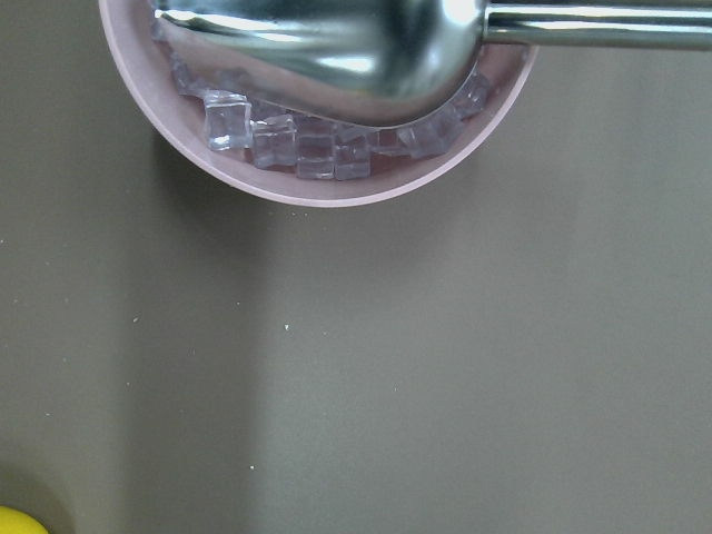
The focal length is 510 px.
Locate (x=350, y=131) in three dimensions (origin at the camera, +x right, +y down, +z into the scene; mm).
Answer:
(-3, -71, 274)

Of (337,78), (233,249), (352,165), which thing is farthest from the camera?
(233,249)

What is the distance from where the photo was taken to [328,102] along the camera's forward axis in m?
0.242

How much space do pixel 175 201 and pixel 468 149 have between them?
0.632 feet

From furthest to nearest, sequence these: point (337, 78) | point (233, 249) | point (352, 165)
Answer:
point (233, 249), point (352, 165), point (337, 78)

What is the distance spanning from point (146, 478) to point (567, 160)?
0.351 meters

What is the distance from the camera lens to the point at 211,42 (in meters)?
0.232

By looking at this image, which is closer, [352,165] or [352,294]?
[352,165]

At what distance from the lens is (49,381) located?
0.338 meters

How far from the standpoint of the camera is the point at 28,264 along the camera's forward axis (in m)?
0.331

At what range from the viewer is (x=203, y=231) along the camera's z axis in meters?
0.332

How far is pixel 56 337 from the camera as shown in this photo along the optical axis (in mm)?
336

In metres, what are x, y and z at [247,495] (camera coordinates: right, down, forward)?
(-0.075, 0.157, 0.350)

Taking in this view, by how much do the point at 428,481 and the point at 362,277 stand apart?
0.485 feet

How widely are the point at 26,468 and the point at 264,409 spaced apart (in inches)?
6.48

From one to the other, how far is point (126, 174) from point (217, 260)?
7.9 cm

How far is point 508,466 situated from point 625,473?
3.23 inches

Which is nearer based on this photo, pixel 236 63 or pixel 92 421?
pixel 236 63

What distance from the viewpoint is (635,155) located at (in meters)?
0.335

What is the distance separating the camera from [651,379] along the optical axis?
1.147 feet

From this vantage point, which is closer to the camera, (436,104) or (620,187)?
(436,104)

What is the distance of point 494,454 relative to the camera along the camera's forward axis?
35.2cm

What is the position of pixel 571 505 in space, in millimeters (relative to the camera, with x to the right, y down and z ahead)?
(148, 167, 356)
